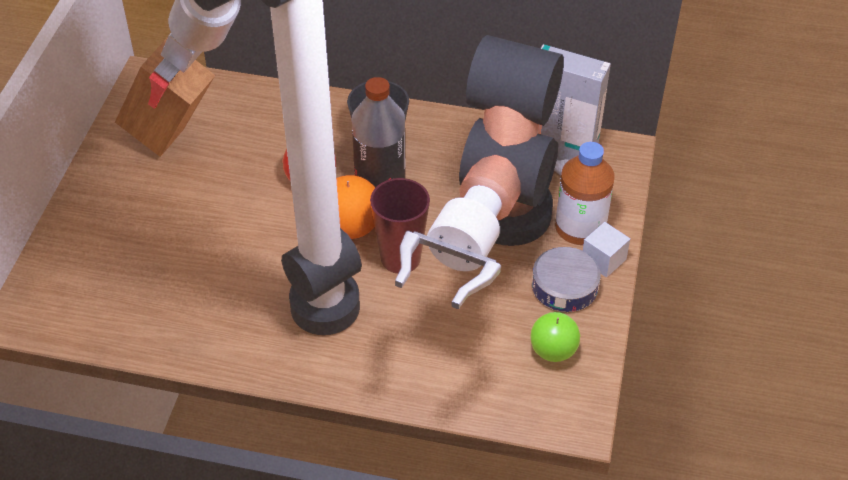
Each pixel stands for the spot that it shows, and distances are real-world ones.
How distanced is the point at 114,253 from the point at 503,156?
1.774 ft

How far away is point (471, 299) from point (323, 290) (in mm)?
208

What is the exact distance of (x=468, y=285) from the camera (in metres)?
1.385

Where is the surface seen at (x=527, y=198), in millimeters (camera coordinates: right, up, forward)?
(121, 49, 1503)

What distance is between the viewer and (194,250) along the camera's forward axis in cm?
167.6

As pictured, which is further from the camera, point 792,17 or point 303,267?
point 792,17

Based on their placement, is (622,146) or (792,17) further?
(792,17)

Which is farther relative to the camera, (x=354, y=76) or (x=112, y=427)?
(x=354, y=76)

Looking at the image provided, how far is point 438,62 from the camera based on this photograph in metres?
2.213

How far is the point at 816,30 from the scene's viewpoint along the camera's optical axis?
3.144m

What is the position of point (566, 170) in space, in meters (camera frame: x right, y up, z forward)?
(0.181, 0.088, 1.626)

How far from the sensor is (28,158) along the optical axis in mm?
1649

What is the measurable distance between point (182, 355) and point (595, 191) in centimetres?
55.1

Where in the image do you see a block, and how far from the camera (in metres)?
[169, 106], 1.656 metres

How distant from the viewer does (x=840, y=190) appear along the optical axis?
9.170 ft

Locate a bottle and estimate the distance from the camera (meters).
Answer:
(584, 194), 1.612 meters

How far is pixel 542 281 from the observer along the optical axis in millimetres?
1601

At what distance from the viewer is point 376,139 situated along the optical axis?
1632 millimetres

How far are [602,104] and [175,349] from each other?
0.641m
